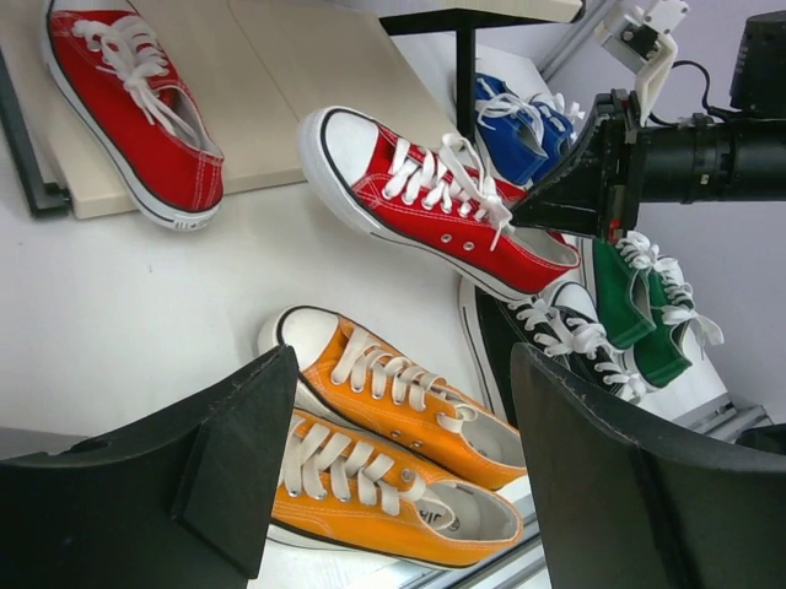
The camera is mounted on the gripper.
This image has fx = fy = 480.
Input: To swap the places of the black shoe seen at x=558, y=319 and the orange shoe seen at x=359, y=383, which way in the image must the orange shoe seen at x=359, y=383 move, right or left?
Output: right
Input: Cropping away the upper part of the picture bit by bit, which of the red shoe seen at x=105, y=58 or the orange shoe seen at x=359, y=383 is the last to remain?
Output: the orange shoe
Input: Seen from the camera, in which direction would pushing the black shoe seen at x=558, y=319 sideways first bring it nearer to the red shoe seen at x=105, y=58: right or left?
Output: left
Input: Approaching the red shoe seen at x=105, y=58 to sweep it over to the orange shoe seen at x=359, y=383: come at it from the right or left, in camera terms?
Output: left
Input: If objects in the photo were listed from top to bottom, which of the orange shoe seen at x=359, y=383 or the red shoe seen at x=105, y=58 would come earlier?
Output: the red shoe
